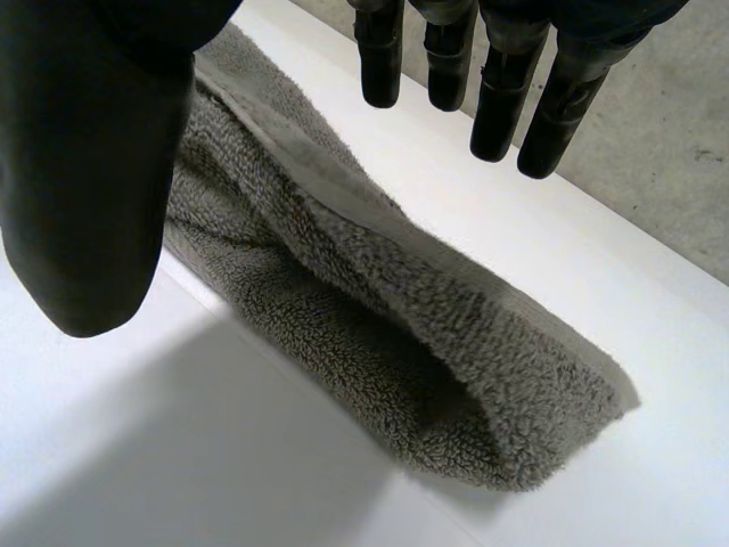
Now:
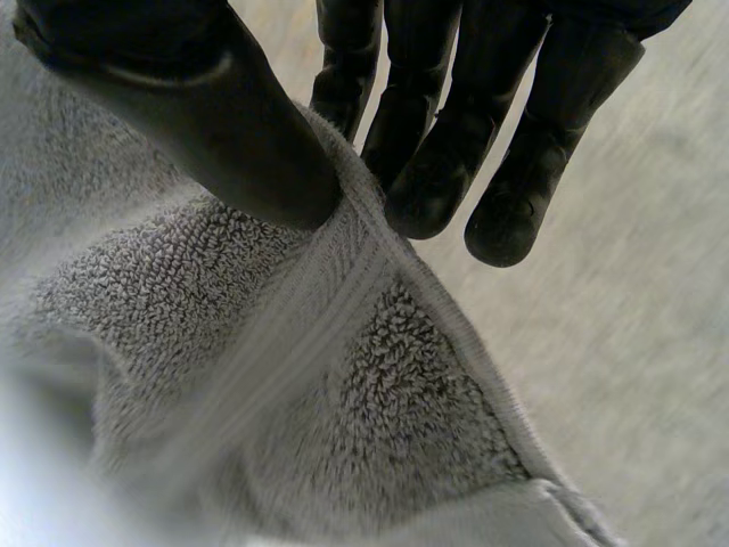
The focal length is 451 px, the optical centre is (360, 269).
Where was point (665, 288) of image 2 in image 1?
out of view
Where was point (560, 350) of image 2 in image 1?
out of view
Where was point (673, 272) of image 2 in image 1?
out of view
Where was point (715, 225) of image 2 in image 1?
out of view
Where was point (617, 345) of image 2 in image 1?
out of view
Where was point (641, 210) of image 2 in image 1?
out of view
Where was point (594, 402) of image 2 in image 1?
out of view
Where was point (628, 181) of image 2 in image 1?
out of view
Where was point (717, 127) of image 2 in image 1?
out of view
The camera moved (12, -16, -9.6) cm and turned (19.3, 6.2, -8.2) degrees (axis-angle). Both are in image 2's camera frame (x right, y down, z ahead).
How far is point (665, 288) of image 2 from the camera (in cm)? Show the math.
In image 1: out of view, so can't triangulate
Depth ≈ 57.6 cm
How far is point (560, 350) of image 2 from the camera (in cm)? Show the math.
In image 1: out of view, so can't triangulate
Depth ≈ 62.8 cm
